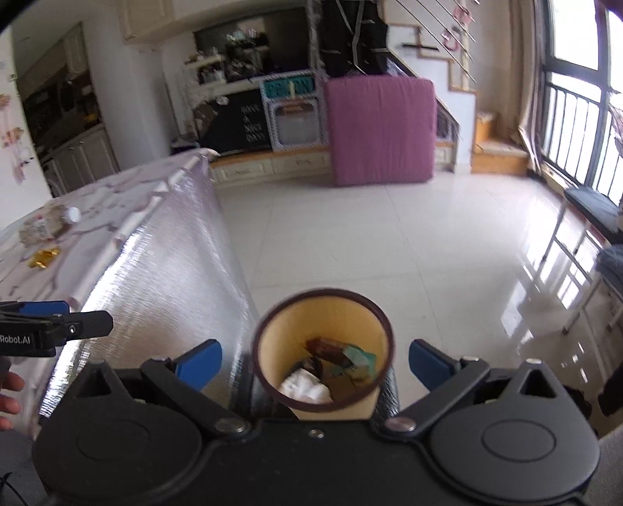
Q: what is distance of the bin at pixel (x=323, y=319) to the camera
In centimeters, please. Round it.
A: It's roughly 62 centimeters from the lens.
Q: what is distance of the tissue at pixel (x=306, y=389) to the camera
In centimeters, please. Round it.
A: It's roughly 48 centimeters from the lens.
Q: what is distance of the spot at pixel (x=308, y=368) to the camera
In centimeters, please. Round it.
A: It's roughly 62 centimeters from the lens.
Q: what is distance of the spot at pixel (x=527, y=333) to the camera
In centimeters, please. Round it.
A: It's roughly 97 centimeters from the lens.
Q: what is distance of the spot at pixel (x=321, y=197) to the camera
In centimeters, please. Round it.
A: It's roughly 192 centimeters from the lens.
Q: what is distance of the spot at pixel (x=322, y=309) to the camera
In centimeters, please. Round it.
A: It's roughly 60 centimeters from the lens.
